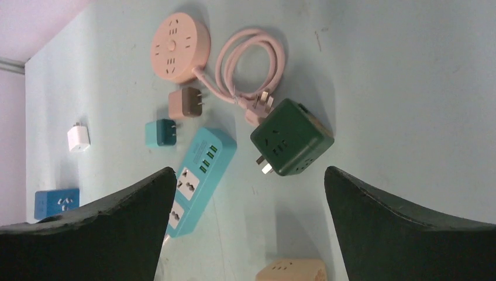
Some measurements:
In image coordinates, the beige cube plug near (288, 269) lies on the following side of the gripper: right.
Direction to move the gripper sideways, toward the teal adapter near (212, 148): left.
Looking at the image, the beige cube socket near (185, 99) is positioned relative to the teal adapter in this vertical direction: up.
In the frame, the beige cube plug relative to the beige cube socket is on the right.
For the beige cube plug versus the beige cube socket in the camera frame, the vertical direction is down.
